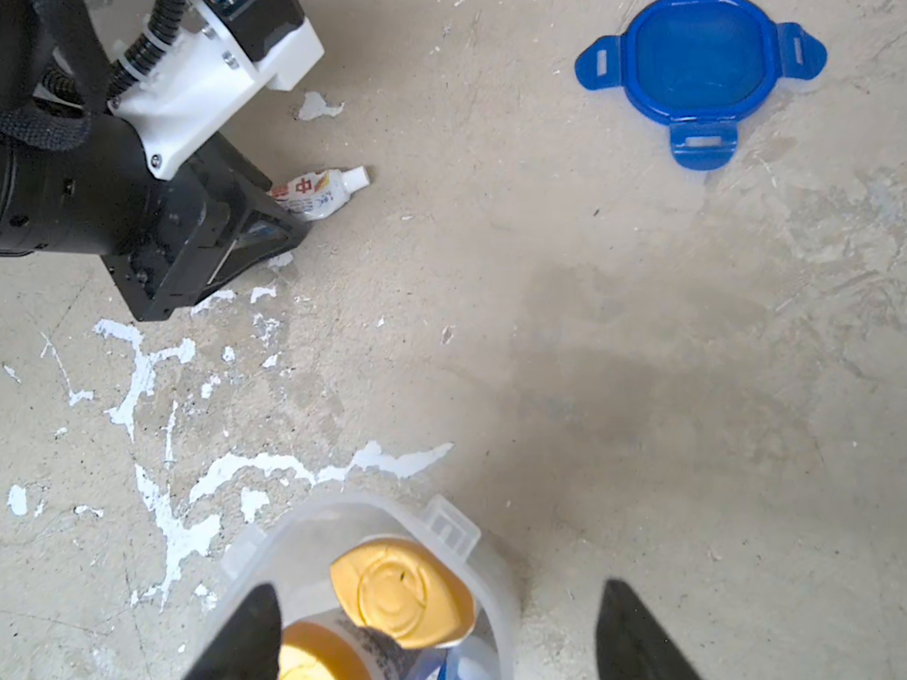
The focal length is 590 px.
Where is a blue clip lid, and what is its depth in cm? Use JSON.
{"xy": [701, 55], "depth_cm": 33.3}
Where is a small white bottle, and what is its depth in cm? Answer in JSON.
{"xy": [317, 193], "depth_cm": 35.5}
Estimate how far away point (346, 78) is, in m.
0.38
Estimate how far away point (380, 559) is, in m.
0.17
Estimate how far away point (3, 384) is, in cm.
35.6
